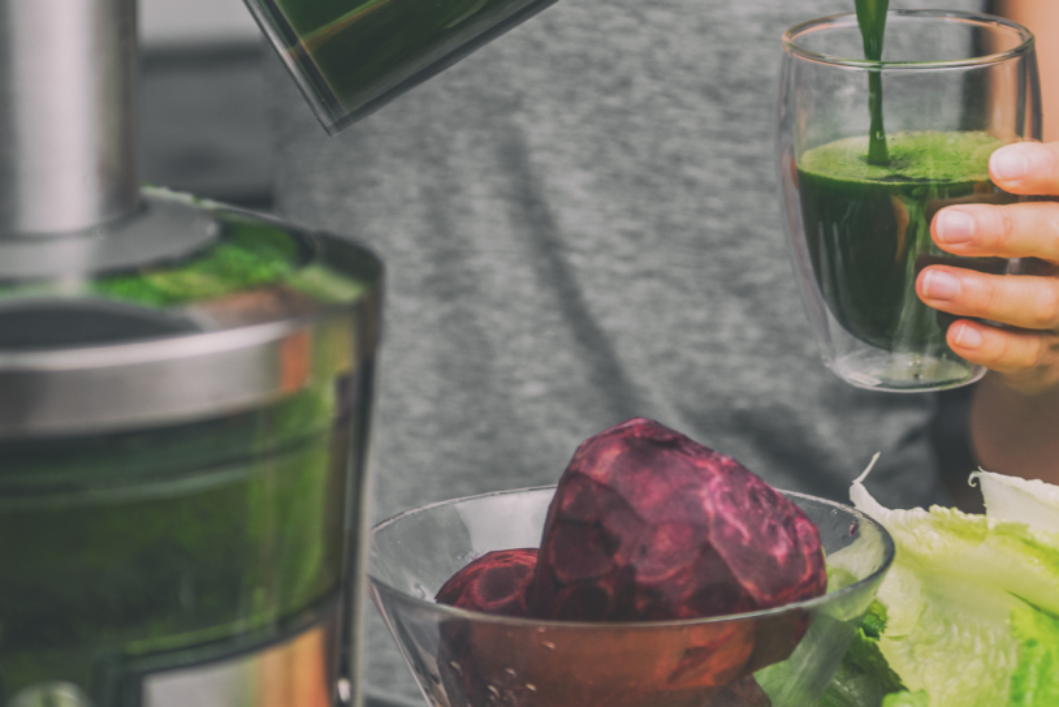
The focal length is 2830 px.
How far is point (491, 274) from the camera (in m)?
1.283
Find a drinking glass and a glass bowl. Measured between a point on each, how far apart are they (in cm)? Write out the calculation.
Drinking glass: at (895, 176), depth: about 86.3 cm
Glass bowl: at (606, 655), depth: about 75.0 cm
Difference across the image: about 15.4 cm
Depth difference = 86.3 - 75.0 = 11.3 cm
Straight-line distance = sqrt(difference across the image^2 + depth difference^2) = sqrt(15.4^2 + 11.3^2) = 19.1 cm
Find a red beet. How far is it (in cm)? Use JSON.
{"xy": [668, 535], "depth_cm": 74.4}
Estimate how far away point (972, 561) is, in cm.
77.7
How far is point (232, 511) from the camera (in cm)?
65.5
